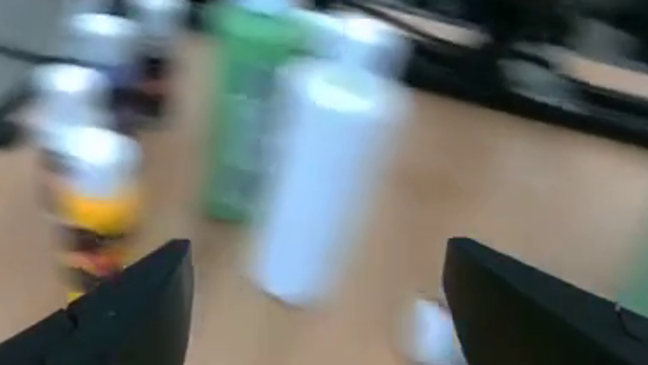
The camera's distance to pixel [600, 199] is greater than its distance to pixel [285, 252] by 0.177 m.
The estimated distance from pixel [285, 252] to pixel [192, 335] is 0.065 m.
The straight-line distance between pixel [600, 199] and pixel [570, 192] is 0.026 m.
Relative to the camera, pixel [544, 206] sits at a depth of 0.450 m.
The z-distance from the camera to pixel [367, 101] is 0.244 m.
In the depth comparison of pixel [192, 335] and pixel [415, 131], the closer one is pixel [192, 335].
